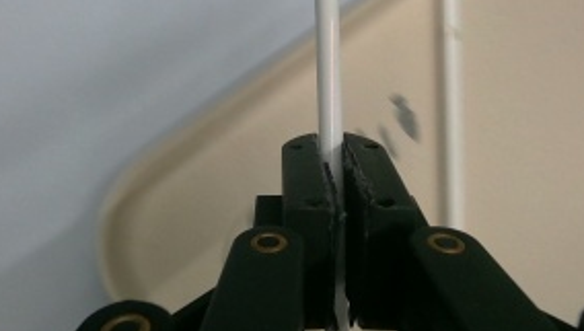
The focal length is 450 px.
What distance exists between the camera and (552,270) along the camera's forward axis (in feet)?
0.60

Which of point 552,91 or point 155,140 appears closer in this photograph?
point 155,140

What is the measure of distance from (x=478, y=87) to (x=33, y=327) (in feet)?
0.65

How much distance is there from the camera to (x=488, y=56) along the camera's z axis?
0.20m

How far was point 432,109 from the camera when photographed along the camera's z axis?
19.3 cm

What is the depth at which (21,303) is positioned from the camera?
15.0cm

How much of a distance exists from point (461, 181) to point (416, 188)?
0.02 meters

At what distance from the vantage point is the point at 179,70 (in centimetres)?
18.0

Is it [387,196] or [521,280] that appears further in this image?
[521,280]

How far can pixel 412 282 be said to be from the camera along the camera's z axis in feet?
0.22

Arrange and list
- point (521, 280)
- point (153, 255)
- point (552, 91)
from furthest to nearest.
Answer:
point (552, 91)
point (521, 280)
point (153, 255)

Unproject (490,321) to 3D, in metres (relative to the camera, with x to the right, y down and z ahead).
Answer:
(0.023, 0.018, 0.053)

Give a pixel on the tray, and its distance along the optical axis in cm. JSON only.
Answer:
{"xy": [572, 52], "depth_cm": 21.4}

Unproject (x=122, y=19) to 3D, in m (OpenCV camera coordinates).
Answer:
(-0.071, -0.061, 0.182)

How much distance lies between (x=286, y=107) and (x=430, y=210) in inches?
2.80

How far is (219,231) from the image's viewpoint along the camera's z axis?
165mm

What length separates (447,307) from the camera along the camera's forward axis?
5.6cm

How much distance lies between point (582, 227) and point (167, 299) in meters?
0.17
